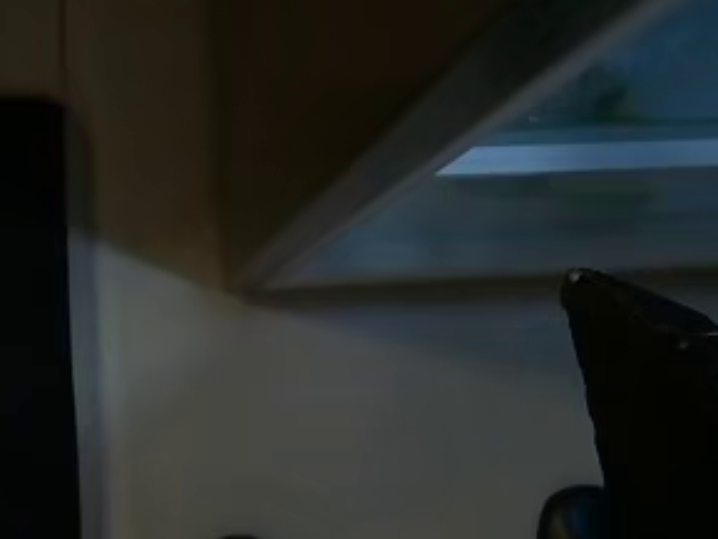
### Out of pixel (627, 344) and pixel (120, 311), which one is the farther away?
pixel (120, 311)

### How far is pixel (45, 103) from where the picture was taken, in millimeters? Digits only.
668

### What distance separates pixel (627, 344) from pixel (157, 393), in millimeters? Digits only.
591

